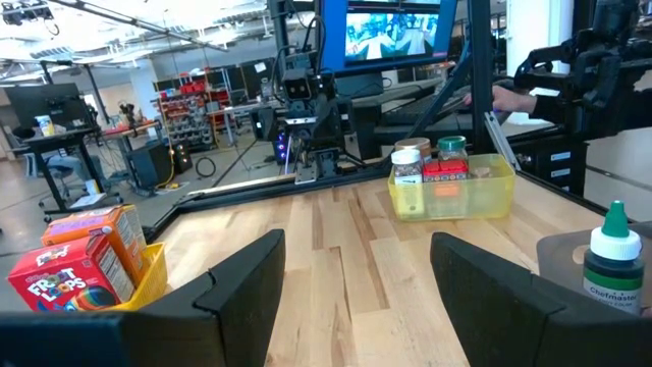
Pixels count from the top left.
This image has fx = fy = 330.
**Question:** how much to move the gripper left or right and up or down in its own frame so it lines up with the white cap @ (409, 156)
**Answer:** Right: 0.106 m / down: 0.068 m

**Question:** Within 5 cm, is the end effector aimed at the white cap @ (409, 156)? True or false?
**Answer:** False

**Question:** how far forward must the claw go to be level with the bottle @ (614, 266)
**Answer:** 0.077 m

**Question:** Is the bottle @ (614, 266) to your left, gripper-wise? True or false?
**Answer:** False

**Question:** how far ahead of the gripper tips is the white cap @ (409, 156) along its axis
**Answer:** 0.374 m

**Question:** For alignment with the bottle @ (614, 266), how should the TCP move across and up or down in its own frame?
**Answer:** Right: 0.166 m / down: 0.060 m

